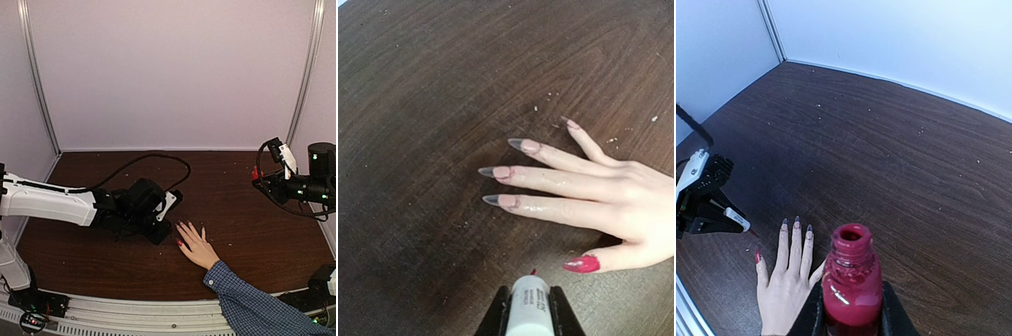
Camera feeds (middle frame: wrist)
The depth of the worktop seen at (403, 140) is 8.2 inches.
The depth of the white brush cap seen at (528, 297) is 3.0 inches.
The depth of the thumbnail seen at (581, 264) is 5.0 inches.
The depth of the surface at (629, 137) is 7.9 inches.
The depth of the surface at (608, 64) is 8.9 inches.
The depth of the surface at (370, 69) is 9.3 inches.
